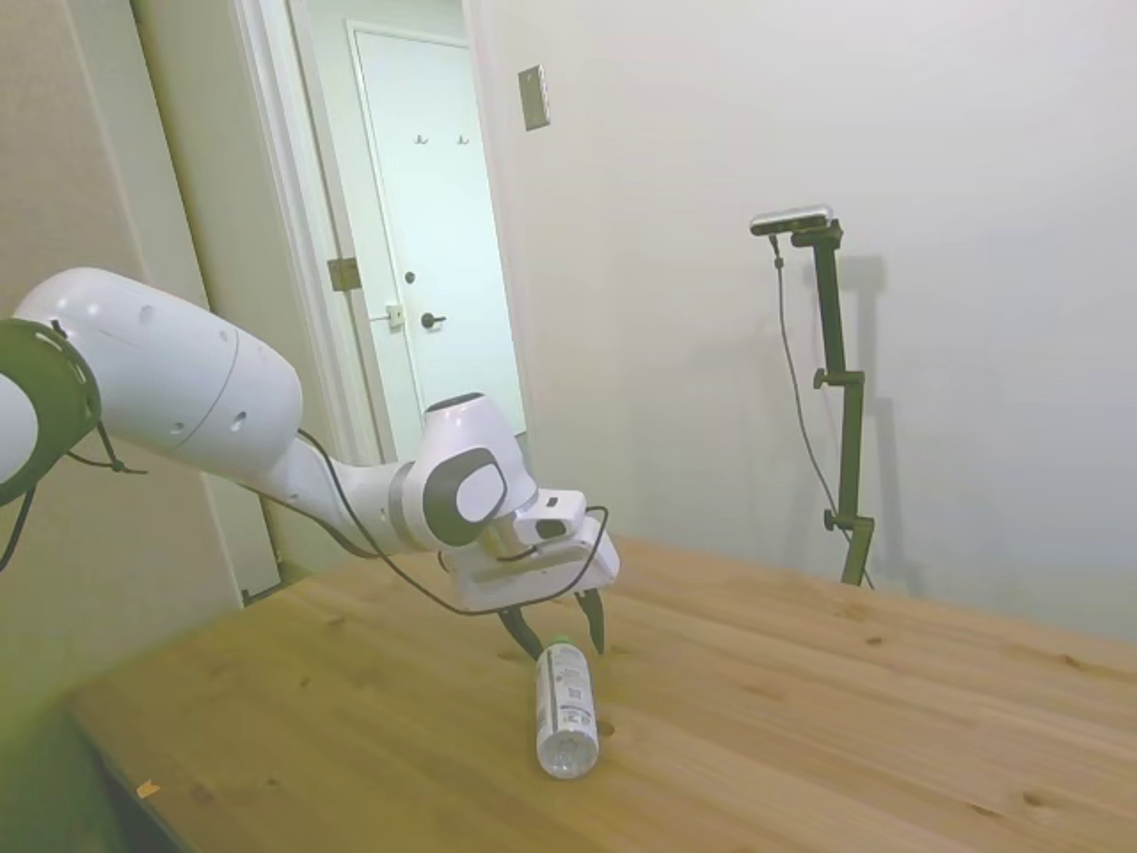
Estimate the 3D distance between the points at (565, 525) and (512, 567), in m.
0.102
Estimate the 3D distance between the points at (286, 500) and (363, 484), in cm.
8.0
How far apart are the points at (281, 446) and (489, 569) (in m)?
0.337
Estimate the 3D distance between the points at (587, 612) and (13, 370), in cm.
59.6
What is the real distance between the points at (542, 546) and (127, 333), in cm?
45.1
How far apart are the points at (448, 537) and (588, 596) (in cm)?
21.4
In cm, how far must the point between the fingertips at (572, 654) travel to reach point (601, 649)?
4.6
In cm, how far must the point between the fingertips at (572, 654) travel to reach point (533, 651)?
4.8
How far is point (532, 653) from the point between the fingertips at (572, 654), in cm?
5.0
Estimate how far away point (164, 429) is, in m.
0.478
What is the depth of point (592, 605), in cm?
80.5
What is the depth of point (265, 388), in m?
0.514
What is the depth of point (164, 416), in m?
0.472
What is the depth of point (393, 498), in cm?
67.5
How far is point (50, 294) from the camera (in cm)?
43.8
